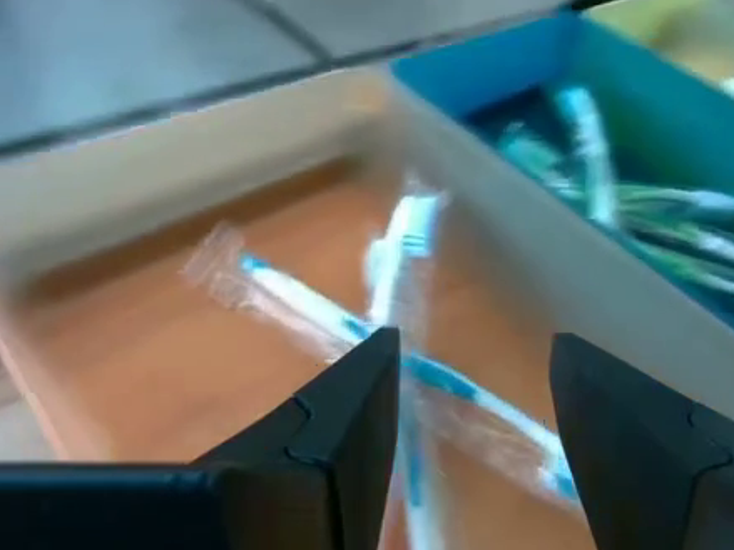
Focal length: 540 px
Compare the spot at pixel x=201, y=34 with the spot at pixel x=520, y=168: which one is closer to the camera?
the spot at pixel x=520, y=168
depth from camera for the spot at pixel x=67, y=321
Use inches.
8.9 inches
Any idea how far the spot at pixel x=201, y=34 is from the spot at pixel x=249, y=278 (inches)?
84.4 inches
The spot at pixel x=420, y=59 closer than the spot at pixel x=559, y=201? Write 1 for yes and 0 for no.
0
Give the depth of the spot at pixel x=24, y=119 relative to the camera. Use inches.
64.4 inches
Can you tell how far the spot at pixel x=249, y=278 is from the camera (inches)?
9.5 inches
